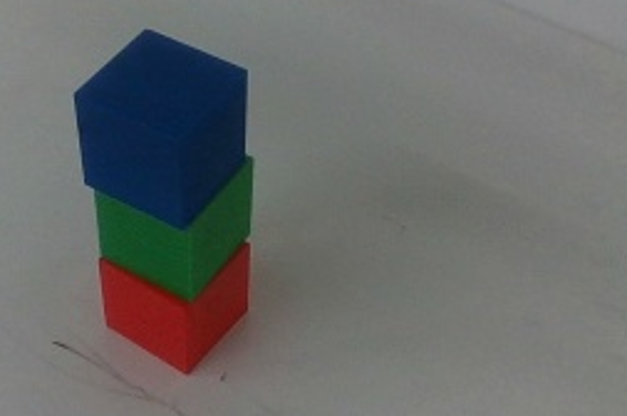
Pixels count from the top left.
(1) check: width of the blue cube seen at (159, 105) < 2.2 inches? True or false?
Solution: false
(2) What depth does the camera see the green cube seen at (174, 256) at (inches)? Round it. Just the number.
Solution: 19
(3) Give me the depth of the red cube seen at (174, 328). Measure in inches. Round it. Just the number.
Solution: 20
